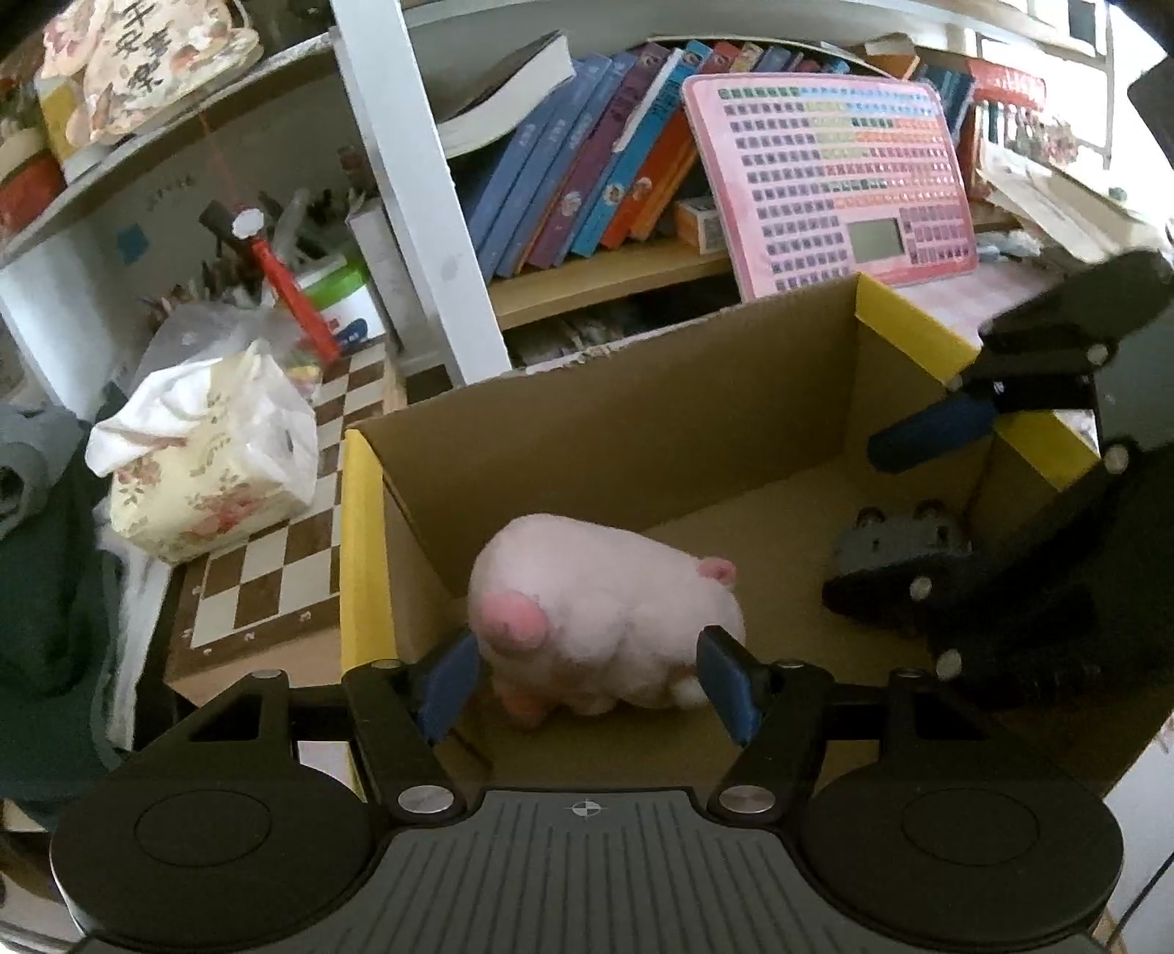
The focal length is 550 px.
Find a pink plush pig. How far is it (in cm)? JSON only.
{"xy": [602, 610], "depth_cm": 18.4}
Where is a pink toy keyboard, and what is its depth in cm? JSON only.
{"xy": [830, 184], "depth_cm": 39.0}
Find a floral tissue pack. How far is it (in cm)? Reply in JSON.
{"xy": [206, 470], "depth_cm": 22.7}
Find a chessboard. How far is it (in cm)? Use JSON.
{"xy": [265, 558], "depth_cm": 26.0}
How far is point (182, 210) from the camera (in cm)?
44.9
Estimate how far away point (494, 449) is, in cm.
22.3
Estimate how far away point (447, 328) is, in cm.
38.6
